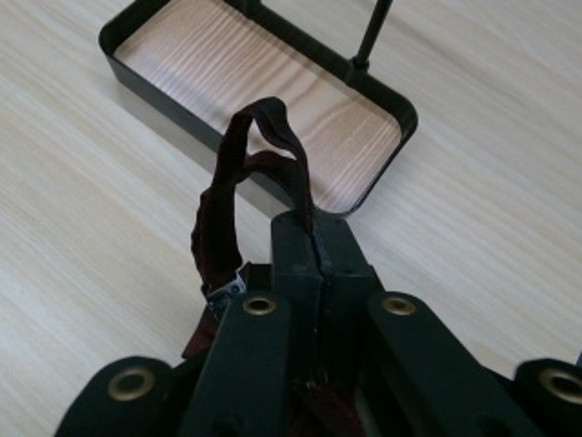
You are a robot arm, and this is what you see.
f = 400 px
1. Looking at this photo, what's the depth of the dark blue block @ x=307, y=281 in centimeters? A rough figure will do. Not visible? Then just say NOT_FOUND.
NOT_FOUND
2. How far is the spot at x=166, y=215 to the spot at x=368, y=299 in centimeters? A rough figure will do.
About 20 cm.
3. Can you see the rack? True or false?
True.
